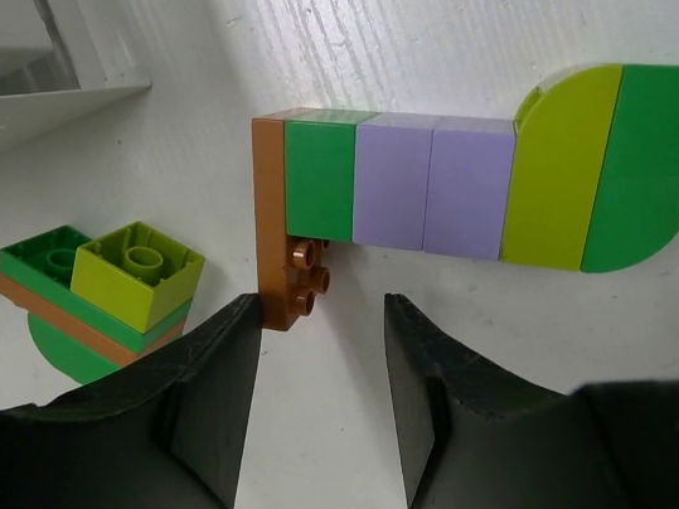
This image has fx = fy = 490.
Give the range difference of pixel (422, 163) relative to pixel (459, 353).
roughly 2.2 centimeters
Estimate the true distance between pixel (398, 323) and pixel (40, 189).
roughly 16.7 centimeters
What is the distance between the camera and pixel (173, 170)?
roughly 18.0 centimeters
